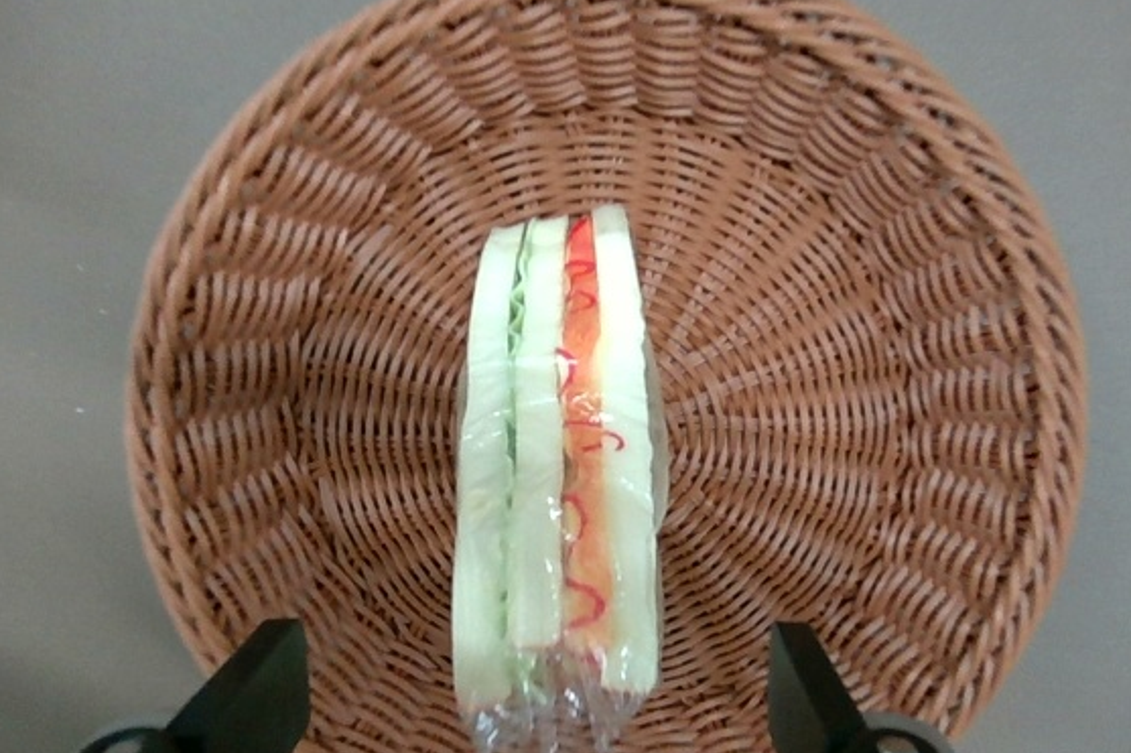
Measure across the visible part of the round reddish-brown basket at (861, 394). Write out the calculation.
True size ≈ 29.1 cm
Opposite edges: (176, 616), (1026, 191)
Size in the image = √((1026 - 176)² + (616 - 191)²) = 950 px
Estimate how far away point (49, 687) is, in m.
0.305
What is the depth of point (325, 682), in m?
0.268
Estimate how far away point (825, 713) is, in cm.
11.5
